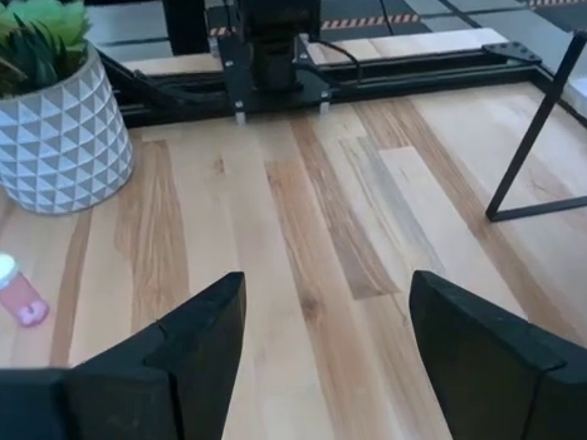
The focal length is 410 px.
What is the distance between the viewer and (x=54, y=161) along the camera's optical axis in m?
0.352

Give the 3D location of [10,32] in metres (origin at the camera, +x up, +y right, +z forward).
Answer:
(0.144, -0.216, 0.305)

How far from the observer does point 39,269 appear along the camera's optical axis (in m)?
0.352

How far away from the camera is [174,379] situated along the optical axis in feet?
0.194

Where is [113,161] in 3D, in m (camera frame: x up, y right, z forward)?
(0.058, -0.178, 0.399)

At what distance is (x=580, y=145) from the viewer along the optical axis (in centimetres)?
47.8

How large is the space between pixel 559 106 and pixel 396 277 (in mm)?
381

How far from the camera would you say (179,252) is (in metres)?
0.367

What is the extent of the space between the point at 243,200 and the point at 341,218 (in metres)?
0.100

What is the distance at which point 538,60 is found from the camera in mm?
572

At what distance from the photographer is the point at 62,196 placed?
14.95 inches

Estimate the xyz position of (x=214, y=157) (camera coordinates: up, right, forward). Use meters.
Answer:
(0.071, -0.090, 0.459)

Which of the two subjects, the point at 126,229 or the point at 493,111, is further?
the point at 493,111

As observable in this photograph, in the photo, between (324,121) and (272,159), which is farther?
(324,121)

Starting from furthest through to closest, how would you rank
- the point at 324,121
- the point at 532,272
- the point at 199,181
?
the point at 324,121 → the point at 199,181 → the point at 532,272

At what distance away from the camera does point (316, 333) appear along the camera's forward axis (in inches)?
12.32

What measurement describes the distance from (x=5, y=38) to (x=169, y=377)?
36.0cm

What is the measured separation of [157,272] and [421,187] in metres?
0.275

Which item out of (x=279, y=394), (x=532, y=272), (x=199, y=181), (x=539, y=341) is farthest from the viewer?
(x=199, y=181)

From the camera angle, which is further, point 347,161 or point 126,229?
point 347,161

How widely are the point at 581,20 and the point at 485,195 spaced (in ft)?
10.272

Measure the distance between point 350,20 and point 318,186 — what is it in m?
2.635

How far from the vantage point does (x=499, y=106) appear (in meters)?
0.535
